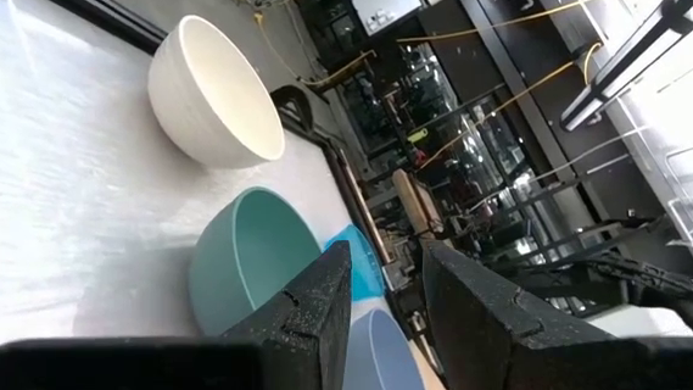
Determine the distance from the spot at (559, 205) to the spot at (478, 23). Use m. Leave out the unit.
2.17
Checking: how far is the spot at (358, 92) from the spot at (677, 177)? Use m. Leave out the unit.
3.27
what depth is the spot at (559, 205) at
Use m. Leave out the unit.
4.01
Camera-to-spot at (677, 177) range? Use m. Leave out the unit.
3.52
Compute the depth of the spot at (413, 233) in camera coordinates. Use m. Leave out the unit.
2.28
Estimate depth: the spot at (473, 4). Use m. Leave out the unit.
4.36
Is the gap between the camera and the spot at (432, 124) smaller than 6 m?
yes
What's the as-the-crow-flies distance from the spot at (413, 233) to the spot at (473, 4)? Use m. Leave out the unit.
3.31
